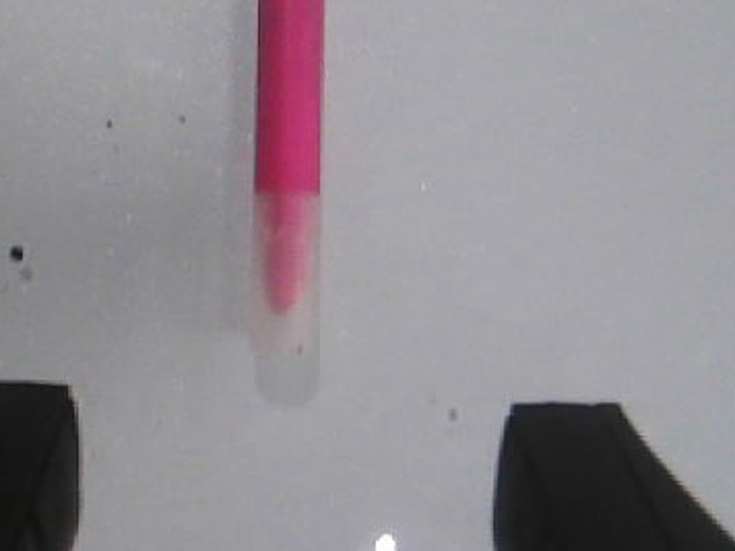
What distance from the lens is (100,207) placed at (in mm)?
233

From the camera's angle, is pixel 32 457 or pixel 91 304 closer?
pixel 32 457

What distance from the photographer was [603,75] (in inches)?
9.64

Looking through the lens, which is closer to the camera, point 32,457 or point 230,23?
point 32,457

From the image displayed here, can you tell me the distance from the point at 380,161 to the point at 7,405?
0.145m

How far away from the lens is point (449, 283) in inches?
9.39

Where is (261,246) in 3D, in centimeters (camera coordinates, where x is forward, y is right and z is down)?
(23.4, -2.5, -0.7)

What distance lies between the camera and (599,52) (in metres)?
0.245

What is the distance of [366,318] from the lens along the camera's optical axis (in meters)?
0.236

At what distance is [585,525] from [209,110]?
0.549ft

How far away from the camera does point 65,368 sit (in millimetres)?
230

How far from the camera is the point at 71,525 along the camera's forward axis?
108 millimetres

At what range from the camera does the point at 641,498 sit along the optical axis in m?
0.096

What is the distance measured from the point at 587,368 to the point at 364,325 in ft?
0.172

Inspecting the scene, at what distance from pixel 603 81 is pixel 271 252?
8.9cm

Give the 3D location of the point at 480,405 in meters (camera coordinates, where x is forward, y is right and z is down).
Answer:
(0.237, 0.026, 0.030)

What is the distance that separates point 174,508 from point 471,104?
117mm

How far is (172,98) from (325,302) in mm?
61

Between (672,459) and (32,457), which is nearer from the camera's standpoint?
(32,457)

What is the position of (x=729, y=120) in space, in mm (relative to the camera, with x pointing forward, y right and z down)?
(246, 86, -37)

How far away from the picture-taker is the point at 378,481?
234 mm
